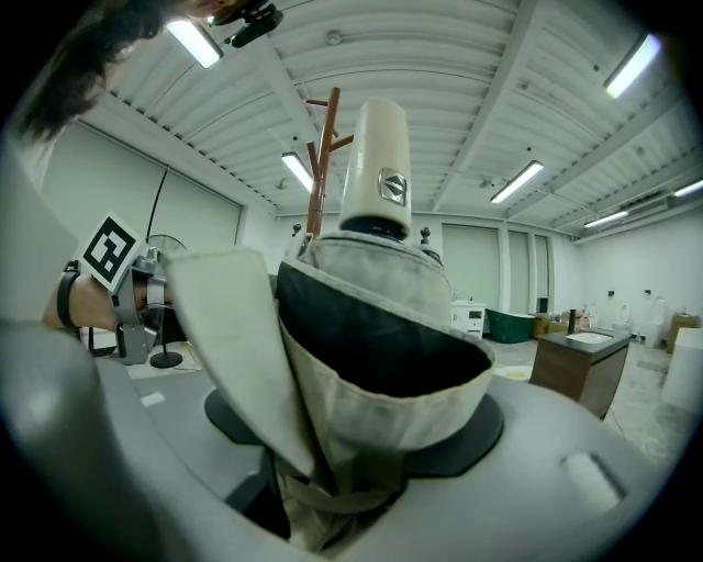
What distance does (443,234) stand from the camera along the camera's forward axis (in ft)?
10.70

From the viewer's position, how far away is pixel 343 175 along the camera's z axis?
251.2 centimetres

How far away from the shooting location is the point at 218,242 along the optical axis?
2533 millimetres

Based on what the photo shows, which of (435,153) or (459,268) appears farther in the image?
(459,268)

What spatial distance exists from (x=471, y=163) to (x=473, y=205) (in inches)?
57.49

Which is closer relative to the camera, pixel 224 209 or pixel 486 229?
pixel 224 209

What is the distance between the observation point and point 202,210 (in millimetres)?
2134

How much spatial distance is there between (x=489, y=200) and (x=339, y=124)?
307.8 centimetres

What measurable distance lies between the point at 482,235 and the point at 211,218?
551.8 cm

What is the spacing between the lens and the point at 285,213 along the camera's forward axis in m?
3.73

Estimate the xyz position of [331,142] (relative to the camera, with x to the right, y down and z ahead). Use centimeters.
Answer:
(-5.8, -36.3, 37.9)

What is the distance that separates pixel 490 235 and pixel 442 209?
1.38 meters

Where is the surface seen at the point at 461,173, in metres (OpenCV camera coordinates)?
(1.506, -1.395, 1.833)

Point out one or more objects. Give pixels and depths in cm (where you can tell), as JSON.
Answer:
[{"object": "small hexagonal emblem", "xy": [392, 186]}, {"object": "coat stand", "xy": [321, 166], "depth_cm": 35.9}, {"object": "umbrella", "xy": [376, 165]}]

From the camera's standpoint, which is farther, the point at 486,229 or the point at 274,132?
the point at 486,229

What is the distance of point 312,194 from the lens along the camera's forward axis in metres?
0.36

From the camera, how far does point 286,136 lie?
1659 mm

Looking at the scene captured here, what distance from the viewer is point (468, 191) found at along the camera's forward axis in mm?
2489
